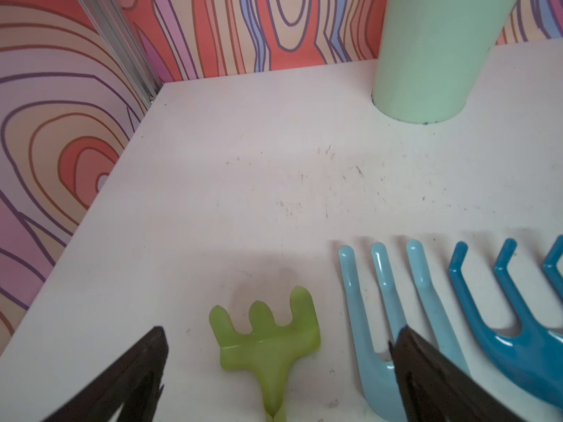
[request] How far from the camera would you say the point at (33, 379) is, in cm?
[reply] Depth: 18.3 cm.
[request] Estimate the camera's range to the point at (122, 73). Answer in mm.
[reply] About 399 mm.
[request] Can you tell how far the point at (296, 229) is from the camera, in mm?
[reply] Looks like 219 mm.
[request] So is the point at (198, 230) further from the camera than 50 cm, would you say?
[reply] No
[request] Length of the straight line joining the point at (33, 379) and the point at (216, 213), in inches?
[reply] The distance is about 7.3 in.
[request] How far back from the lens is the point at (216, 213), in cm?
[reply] It's roughly 24.3 cm from the lens.
